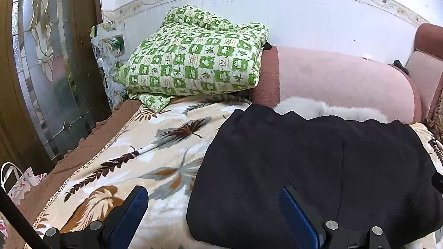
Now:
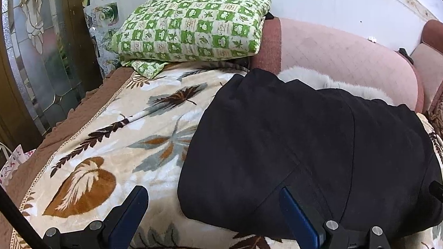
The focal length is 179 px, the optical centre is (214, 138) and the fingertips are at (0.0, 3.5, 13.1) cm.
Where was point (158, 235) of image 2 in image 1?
out of view
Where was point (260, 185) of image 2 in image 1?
[260, 211]
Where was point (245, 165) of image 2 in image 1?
[245, 192]
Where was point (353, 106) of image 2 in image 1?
[344, 131]
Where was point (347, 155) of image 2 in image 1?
[337, 178]
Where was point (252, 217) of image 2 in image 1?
[252, 236]
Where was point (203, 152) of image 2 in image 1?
[209, 181]
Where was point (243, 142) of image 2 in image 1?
[243, 172]
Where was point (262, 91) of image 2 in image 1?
[261, 125]
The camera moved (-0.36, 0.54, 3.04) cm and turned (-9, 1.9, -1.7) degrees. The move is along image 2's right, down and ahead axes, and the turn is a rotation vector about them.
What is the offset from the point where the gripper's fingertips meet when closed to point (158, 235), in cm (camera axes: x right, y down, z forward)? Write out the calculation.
Match in image 1: out of view, so can't triangulate
Depth ≈ 18.0 cm
Right of the camera ≈ -6.6 cm
Down from the camera ≈ 11.4 cm
From the fingertips = (right, down, depth) − fingertips = (-6.6, 11.4, 18.0) − (0.0, 3.5, 13.1) = (-6.6, 7.9, 4.9) cm
Between the fingers? no
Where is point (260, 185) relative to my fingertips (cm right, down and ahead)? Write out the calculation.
Match in image 1: (260, 211)
Lens distortion: too large to triangulate
Depth ≈ 15.7 cm
Right of the camera ≈ 4.2 cm
Down from the camera ≈ 4.4 cm
From the fingertips = (right, down, depth) − fingertips = (4.2, 4.4, 15.7) − (0.0, 3.5, 13.1) = (4.2, 0.9, 2.6) cm
Between the fingers? no
